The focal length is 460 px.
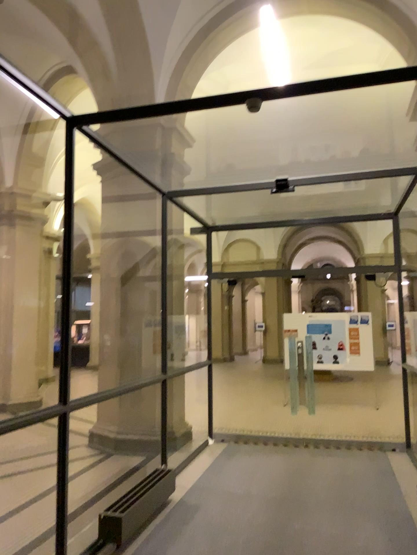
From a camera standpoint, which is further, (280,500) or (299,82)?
(280,500)

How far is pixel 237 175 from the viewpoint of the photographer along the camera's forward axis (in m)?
4.49

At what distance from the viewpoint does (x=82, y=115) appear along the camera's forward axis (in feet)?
10.8

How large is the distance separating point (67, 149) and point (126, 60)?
93 centimetres

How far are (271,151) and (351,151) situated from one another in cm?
68

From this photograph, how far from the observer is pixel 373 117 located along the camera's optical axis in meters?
3.48

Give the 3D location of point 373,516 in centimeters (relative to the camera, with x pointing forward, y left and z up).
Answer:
(408, -147, -216)

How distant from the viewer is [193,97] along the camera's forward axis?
3.09 meters

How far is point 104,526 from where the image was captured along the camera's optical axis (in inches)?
135

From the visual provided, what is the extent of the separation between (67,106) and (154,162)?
1297 mm

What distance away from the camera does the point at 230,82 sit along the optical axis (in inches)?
117

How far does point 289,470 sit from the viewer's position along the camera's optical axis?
4965 millimetres

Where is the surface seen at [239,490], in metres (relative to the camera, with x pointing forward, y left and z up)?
(4.64, -0.31, -2.20)

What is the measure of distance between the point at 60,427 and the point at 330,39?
9.52 ft

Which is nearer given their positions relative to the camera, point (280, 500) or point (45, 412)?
point (45, 412)

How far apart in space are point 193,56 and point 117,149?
131cm

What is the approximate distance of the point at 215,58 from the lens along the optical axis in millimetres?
2793

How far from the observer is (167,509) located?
14.1 feet

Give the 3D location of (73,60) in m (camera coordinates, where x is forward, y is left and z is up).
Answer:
(2.61, 0.76, 1.19)

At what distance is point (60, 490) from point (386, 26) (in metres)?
3.40
